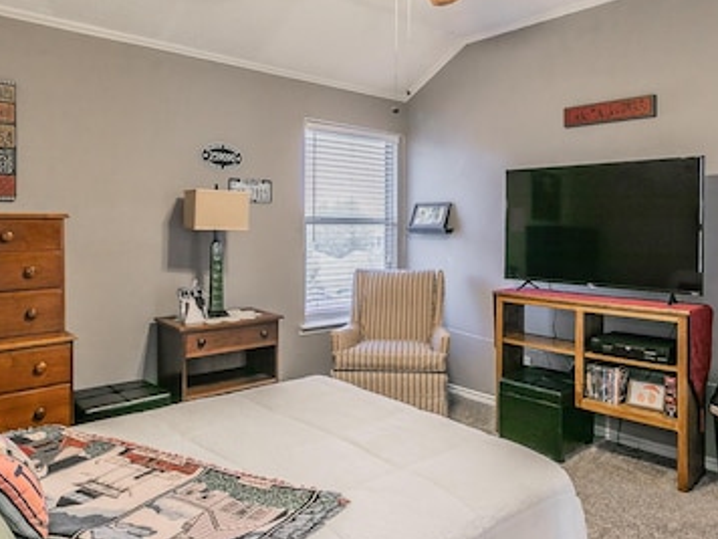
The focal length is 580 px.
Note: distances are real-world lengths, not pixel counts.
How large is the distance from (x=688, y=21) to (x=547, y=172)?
3.84 feet

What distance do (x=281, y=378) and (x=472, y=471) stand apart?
113 inches

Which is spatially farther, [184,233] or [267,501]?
[184,233]

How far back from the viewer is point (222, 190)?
400 cm

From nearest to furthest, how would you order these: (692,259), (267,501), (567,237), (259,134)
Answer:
(267,501)
(692,259)
(567,237)
(259,134)

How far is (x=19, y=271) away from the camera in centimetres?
310

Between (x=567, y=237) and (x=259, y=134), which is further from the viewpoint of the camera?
(x=259, y=134)

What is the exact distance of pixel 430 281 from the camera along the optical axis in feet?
14.0

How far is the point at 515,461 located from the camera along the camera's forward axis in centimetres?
171

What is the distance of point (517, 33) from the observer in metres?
3.94

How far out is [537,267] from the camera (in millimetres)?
3647

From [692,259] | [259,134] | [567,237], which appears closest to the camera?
[692,259]

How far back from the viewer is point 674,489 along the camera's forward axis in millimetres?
2890

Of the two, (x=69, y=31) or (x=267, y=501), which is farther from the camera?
(x=69, y=31)

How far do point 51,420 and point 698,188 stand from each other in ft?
11.3

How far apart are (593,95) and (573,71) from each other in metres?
0.23

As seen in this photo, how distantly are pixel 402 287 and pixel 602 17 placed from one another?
229 centimetres

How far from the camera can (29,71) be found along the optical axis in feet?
11.2

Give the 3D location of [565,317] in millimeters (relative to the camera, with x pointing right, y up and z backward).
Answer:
(1381, -317, -3743)

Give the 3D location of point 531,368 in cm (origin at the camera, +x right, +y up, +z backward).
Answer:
(116, -65, -380)

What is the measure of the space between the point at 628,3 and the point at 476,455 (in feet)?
9.63

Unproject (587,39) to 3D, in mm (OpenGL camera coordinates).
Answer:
(1482, 1485, -3483)

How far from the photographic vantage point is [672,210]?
9.58 ft
